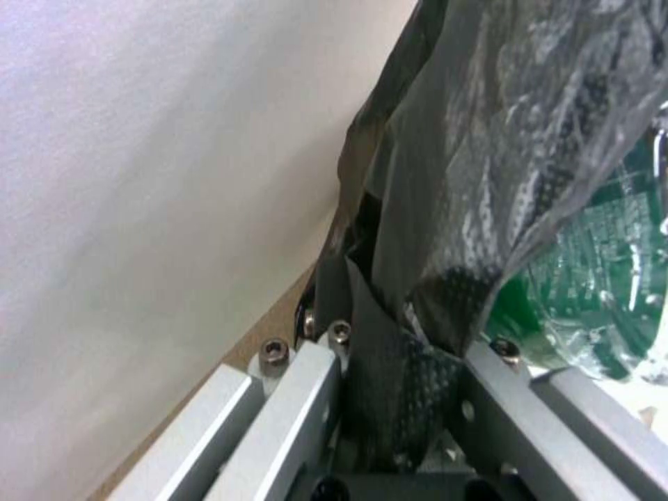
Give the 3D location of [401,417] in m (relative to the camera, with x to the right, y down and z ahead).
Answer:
(0.016, 0.029, 0.079)

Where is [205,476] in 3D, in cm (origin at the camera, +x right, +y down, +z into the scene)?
(-2.6, 3.4, 6.8)

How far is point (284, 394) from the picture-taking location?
0.077 m

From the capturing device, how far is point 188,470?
0.211ft

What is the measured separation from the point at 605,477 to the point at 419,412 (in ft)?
0.112

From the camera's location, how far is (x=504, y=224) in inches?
2.78

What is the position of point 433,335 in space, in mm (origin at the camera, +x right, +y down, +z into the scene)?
(23, 15, 78)

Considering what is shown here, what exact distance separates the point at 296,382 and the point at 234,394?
0.58 inches

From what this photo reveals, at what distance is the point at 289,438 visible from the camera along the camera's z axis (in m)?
0.068

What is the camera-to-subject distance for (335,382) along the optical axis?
88 millimetres

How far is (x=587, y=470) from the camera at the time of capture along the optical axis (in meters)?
0.061

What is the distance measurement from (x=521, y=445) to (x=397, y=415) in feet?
0.084

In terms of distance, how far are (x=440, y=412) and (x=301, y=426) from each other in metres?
0.033

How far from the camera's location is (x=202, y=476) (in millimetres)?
67

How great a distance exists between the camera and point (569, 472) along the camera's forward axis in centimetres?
6.1

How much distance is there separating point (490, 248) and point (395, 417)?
0.118 ft

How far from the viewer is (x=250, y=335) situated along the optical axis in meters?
0.416
